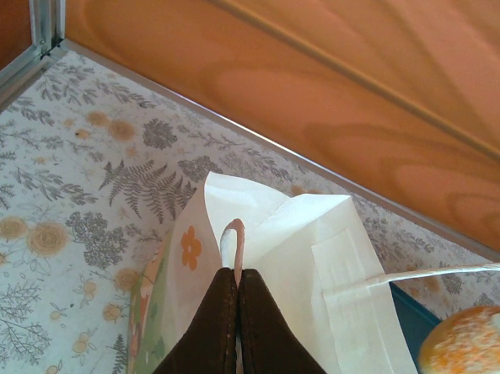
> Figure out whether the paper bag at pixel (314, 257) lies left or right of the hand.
right
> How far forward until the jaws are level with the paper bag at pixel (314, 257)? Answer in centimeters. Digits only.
11.8
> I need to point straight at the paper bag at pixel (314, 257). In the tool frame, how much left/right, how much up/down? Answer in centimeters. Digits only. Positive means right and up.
(5.9, -9.2)
